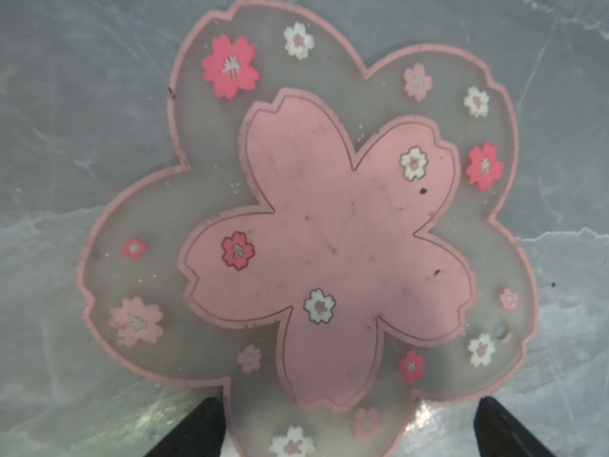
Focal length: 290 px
the pink flower coaster width estimate ... 142 mm
